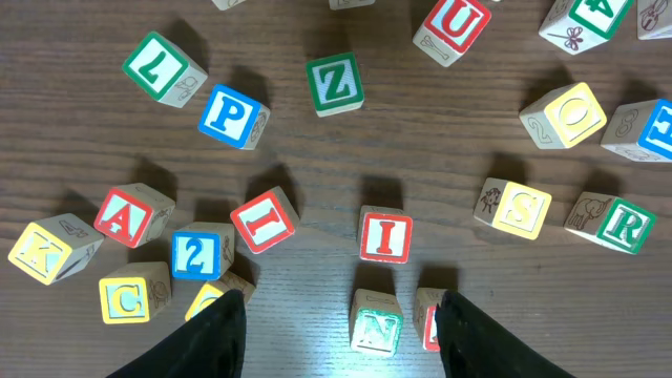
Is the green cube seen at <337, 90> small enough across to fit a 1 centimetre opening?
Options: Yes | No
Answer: No
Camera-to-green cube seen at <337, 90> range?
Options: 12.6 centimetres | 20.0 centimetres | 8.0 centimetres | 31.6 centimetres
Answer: 20.0 centimetres
